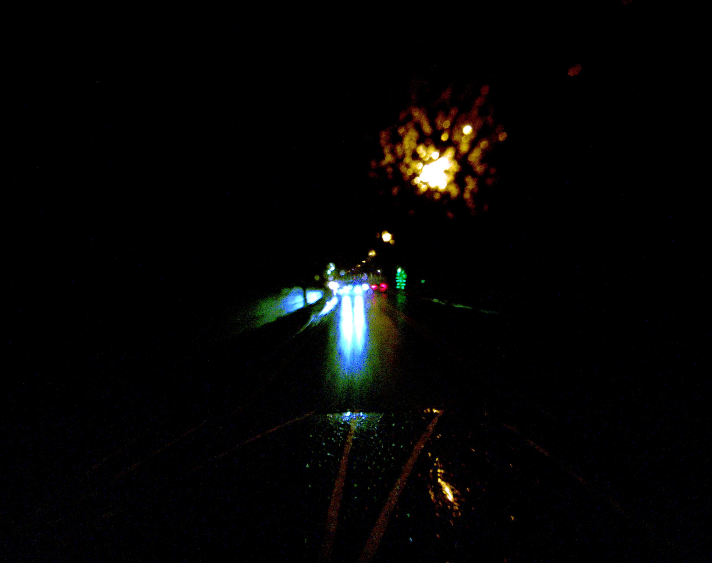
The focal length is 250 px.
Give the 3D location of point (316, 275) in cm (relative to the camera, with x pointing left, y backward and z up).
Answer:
(344, -2074, 75)

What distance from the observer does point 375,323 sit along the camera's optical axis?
982cm

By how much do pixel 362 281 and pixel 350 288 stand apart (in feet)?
90.7

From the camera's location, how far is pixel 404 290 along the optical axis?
1289 inches

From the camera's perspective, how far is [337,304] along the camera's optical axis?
62.3 feet

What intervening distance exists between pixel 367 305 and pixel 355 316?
534cm

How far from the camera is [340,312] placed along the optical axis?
1392 cm

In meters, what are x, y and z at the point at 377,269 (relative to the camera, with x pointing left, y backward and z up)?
(-4.57, -56.24, 3.24)

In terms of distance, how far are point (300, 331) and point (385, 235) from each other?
11.9m

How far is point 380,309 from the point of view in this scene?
14.4 m

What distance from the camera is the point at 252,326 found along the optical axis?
7.37 m

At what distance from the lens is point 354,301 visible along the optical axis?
29857 mm

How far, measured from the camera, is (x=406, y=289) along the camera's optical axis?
33.2 metres

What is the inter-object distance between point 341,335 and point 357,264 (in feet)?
141

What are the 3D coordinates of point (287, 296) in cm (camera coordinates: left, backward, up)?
(322, -1155, -55)

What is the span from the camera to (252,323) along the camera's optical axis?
24.4 ft
